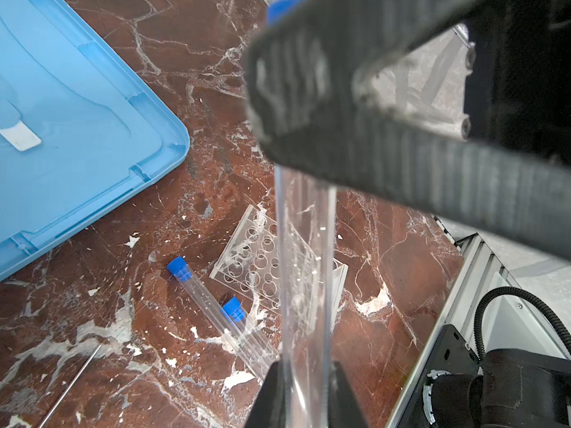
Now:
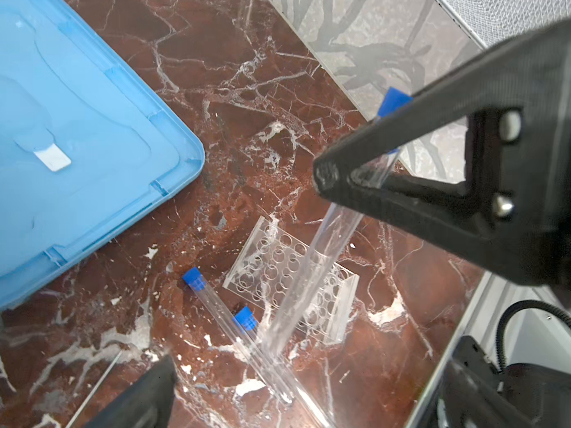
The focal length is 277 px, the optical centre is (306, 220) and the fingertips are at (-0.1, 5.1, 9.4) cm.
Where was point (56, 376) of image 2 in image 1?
[25, 374]
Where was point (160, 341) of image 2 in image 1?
[143, 334]
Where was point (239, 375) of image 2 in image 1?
[228, 368]
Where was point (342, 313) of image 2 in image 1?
[331, 304]
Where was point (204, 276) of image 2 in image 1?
[189, 266]
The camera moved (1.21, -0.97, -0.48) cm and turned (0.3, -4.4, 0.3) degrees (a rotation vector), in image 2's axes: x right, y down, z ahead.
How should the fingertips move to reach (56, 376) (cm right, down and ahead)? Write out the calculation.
In image 1: (25, 374)
Lens distortion: small, but non-square pixels can throw off triangulation
Depth: about 21.9 cm
Right of the camera: about -19.9 cm
Down from the camera: about 11.6 cm
From the fingertips = (right, down, depth) - fingertips = (-19.9, 11.6, 21.9) - (-0.1, 5.1, 9.4) = (-19.8, 6.5, 12.5) cm
Between the fingers? no
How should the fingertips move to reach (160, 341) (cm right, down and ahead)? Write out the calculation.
In image 1: (143, 334)
Lens distortion: small
Without the rotation = (143, 334) rotated by (-0.3, 4.4, -0.3) degrees = (171, 332)
Parallax in x = 171 - 160 = 11 px
Pixels from centre = 171 - 306 = -135 px
Depth = (focal length * move right - pixels from centre * move ahead) / parallax = (277 * 1.21 - (-135) * (-0.48)) / 11 = (335.17 - 64.8) / 11 = 270.37 / 11 = 24.6 cm
Right of the camera: about -13.1 cm
Down from the camera: about 10.1 cm
From the fingertips = (right, down, depth) - fingertips = (-13.1, 10.1, 24.6) - (-0.1, 5.1, 9.4) = (-13.0, 5.0, 15.2) cm
Between the fingers? no
